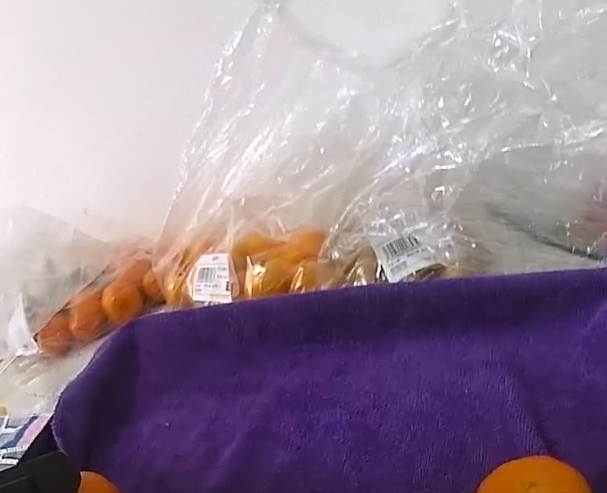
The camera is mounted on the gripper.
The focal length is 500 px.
Point (266, 404) farther than point (515, 374) by, in cm? Reply in plain English. Point (266, 404) is 4.5cm farther back.
Point (93, 205) farther than point (544, 342) by, in cm? Reply in plain English. Point (93, 205) is 31.6cm farther back.
Point (232, 266) farther than point (507, 186) by, in cm? Reply in plain English. Point (232, 266) is 10.7cm farther back.
Based on this photo, what's the distance between point (65, 303) and point (266, 404), in cm? Reply in plain English. Around 24.7cm.
Compute the depth of point (65, 303) in camera coordinates. (in cm) Reply in plain English. Approximately 40.4cm.
